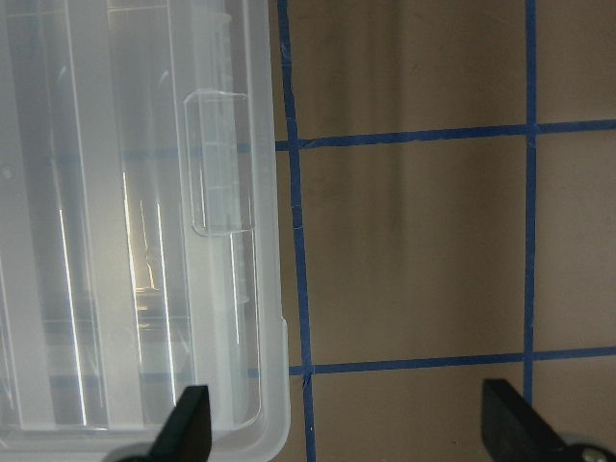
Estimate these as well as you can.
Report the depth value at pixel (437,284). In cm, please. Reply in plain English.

Estimated at 46.9 cm.

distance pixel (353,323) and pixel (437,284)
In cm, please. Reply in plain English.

I get 9.7 cm.

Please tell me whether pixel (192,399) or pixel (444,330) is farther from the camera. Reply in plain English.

I think pixel (444,330).

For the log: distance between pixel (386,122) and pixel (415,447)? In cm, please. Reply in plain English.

Just about 35.4 cm.

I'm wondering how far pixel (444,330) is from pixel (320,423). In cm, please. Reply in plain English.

My estimate is 16.9 cm.

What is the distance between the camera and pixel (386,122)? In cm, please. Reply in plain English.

About 44.4 cm from the camera.

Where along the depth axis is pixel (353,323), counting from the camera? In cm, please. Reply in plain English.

Looks like 47.5 cm.

